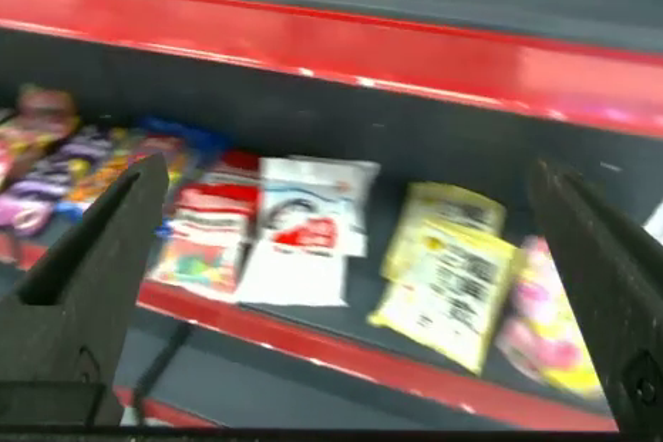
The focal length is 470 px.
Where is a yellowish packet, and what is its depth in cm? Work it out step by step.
Position in the image: (441, 304)
Endpoints: (408, 268), (498, 311)
Span in the image = √((498 − 408)² + (311 − 268)²) = 100 px
True span ≈ 12.0 cm
Depth = focal length × true span ÷ span in the image = 470 × 12.0 ÷ 100 = 56.4 cm
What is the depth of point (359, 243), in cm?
64.6
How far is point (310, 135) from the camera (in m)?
0.767
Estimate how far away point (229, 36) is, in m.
0.299
